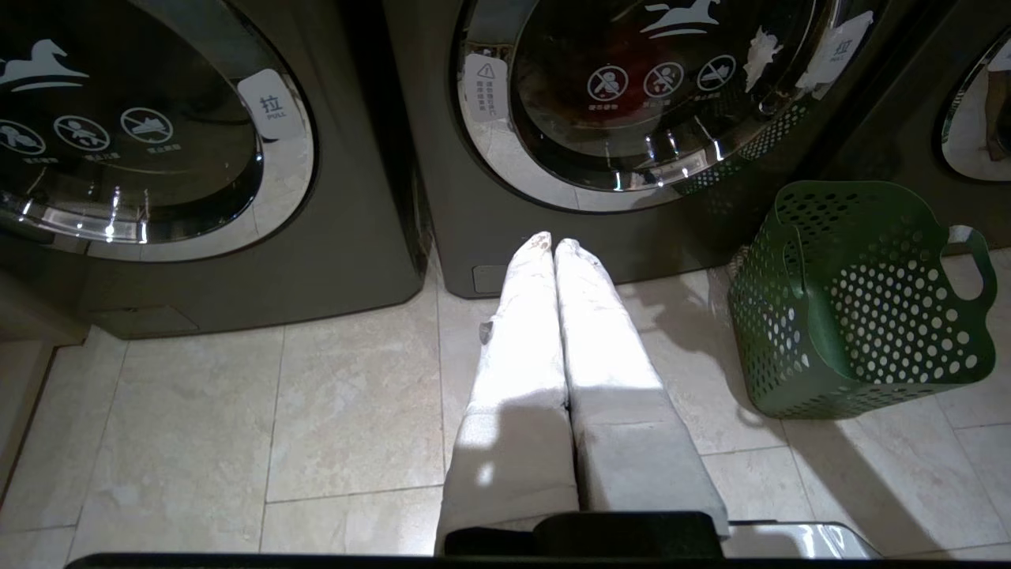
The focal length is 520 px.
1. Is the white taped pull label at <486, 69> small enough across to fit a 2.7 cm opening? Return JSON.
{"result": false}
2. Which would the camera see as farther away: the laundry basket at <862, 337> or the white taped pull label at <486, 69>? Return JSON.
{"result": "laundry basket"}
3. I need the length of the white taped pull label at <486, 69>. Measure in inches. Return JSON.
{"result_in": 3.4}
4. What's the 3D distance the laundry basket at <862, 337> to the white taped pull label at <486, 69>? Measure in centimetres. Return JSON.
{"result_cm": 88.4}
